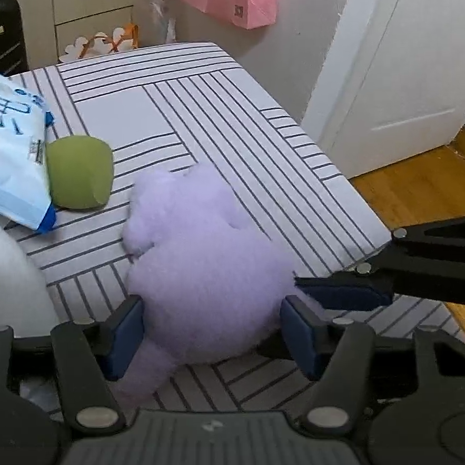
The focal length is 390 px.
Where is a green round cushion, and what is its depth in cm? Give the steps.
Pixel: (82, 171)
Opposite edges: (78, 134), (81, 211)
Apparent span = sqrt((81 - 78)^2 + (211 - 134)^2) = 77 px
Physical span: about 4.1 cm
Distance = focal length * physical span / apparent span = 390 * 4.1 / 77 = 20.8 cm
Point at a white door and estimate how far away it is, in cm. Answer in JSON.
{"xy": [443, 19], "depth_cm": 74.5}
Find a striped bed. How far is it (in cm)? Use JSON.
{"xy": [206, 114], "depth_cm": 28.2}
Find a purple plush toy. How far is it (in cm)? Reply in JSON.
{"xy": [206, 277], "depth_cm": 16.1}
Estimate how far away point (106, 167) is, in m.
0.206
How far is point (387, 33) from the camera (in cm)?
71.0
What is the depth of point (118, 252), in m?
0.202
